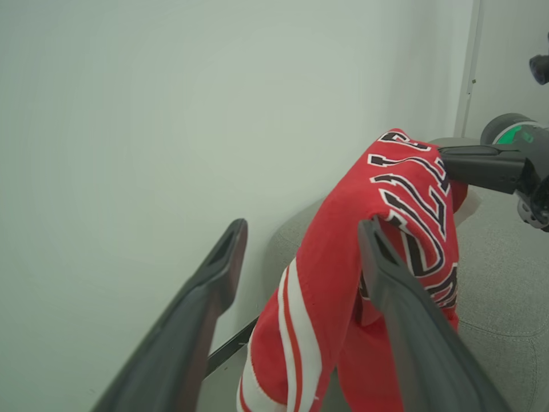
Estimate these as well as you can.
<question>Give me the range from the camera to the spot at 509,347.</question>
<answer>Around 33.2 cm</answer>
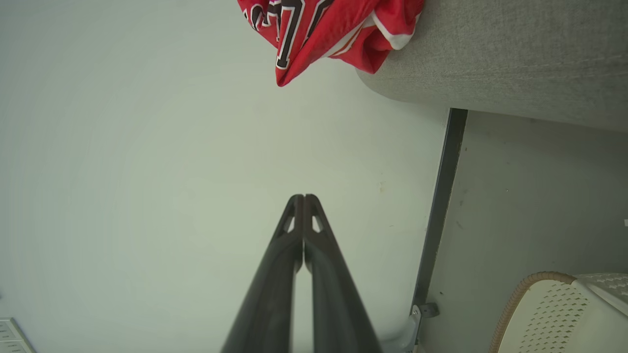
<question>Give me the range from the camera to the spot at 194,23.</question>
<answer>Around 41.3 cm</answer>
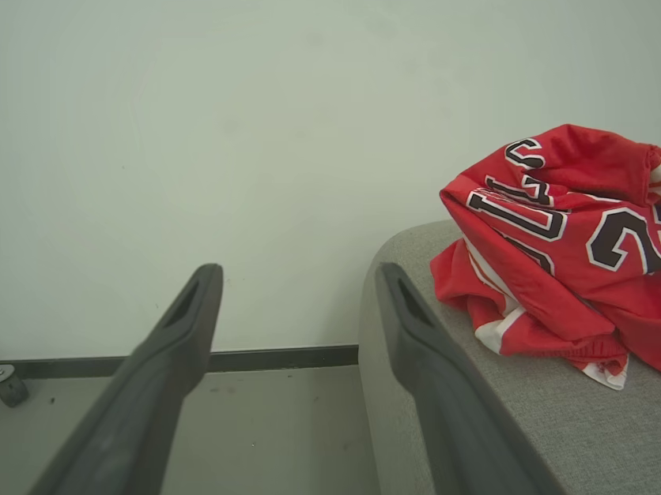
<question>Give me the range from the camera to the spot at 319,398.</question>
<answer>Around 66.2 cm</answer>
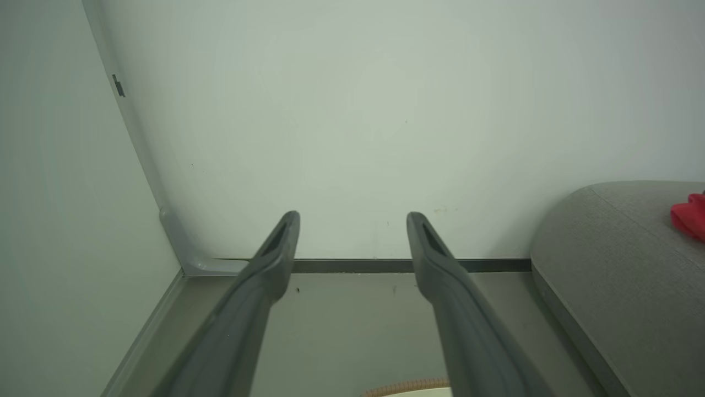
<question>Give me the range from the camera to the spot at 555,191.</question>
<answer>Around 60.9 cm</answer>
